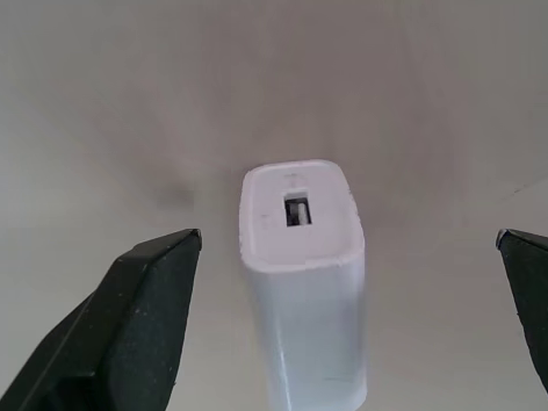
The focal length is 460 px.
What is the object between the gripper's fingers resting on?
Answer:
It is resting on a plain, pale greyish surface.
What's the camera's distance to point (294, 388)? Measure in cm.
Answer:
9.8
what depth is the small white plastic charger block at (302, 285) at
Measure in cm.
Answer:
8.3
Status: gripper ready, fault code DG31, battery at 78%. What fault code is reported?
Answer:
Fault code DG31
how far between the small white plastic charger block at (302, 285) and point (134, 215)
Measure in cm.
Answer:
5.0
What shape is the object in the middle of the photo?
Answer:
It is a long box shape with rounded corners.
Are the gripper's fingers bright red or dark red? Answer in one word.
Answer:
Black
From the camera's point of view, is point (348, 209) more than 14 cm away? (Y/N)
Answer:
N
